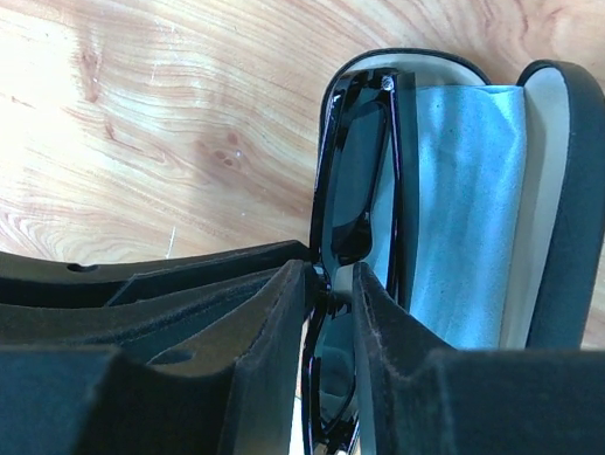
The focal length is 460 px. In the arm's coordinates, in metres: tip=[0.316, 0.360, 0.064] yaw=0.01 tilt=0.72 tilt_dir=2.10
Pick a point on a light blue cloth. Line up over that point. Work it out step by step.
Light blue cloth: pixel (471, 125)
Spot straight below the gripper: (349, 255)
Error right in the picture ≈ 0.039 m
Error up in the picture ≈ 0.047 m
Picture right, in the arm's axes = (cos(yaw), sin(yaw)) = (cos(0.01), sin(0.01)) = (1.000, 0.010)
Picture up, in the arm's axes = (-sin(yaw), cos(yaw)) = (-0.010, 1.000)
Move = error right · picture right + error up · picture up = 0.039 · (1.000, 0.010) + 0.047 · (-0.010, 1.000) = (0.039, 0.047) m
New position = tip + move = (0.316, 0.360) + (0.039, 0.047) = (0.355, 0.407) m
Length of the move = √(0.039² + 0.047²) = 0.061 m
Lined up to begin with (within 0.02 m)? 0.061 ≥ 0.02, so no
